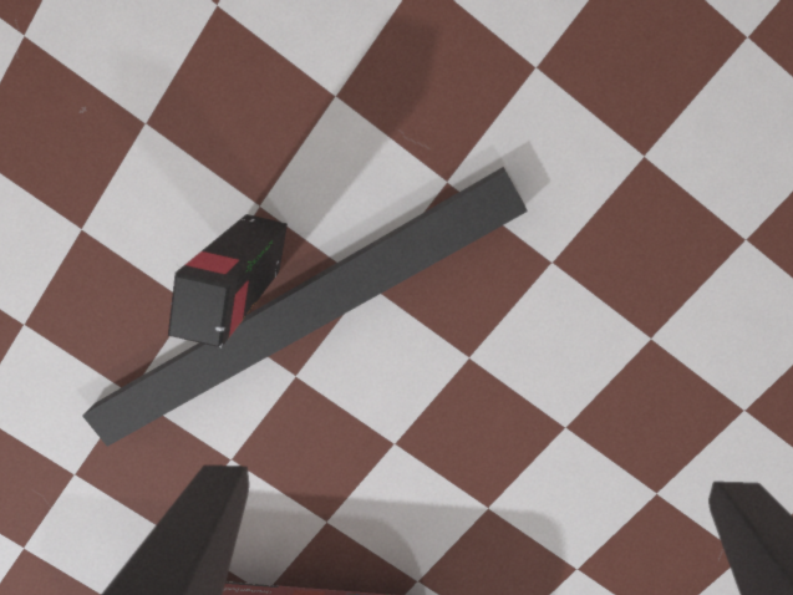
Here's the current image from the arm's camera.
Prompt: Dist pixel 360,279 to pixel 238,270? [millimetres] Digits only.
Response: 57

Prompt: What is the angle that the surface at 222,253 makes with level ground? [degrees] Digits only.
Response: 90

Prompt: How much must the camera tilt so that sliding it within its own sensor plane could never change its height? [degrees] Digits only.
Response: 20

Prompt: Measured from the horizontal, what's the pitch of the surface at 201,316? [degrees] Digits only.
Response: 0

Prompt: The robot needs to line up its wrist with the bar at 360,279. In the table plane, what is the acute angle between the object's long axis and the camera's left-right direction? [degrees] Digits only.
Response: 32

